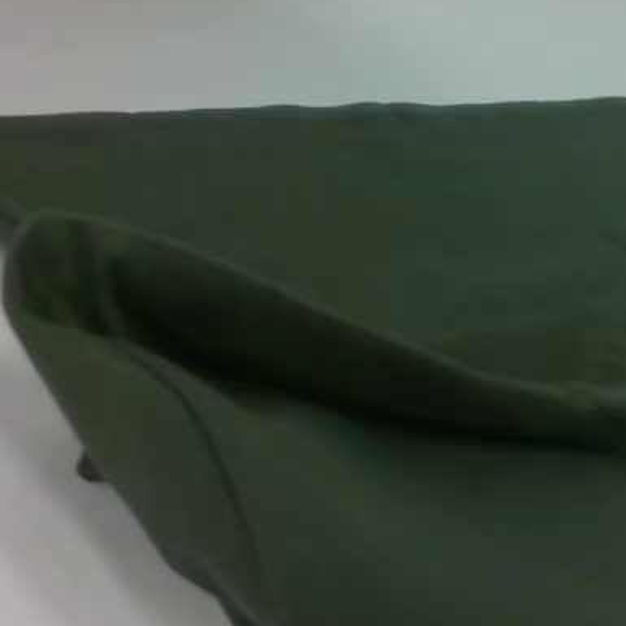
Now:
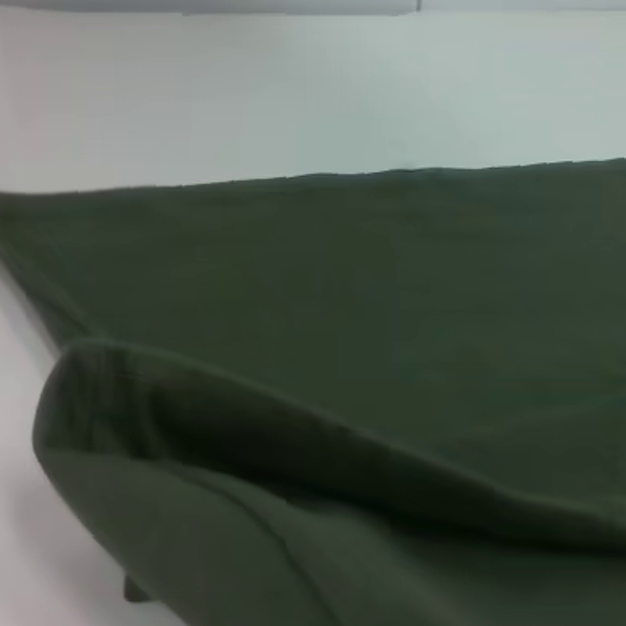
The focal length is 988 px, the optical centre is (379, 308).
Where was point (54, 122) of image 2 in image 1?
[25, 52]
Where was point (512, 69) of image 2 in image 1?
[494, 19]
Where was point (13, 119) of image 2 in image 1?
out of view
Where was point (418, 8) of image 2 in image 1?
out of view
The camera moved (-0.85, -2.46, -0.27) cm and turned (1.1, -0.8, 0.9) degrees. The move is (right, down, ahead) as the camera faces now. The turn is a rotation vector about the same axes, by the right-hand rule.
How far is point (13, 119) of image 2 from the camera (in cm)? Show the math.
In image 1: out of view, so can't triangulate
Estimated depth ~ 59.0 cm
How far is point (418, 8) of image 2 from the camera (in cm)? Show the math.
In image 1: out of view, so can't triangulate
Estimated depth ~ 97.0 cm
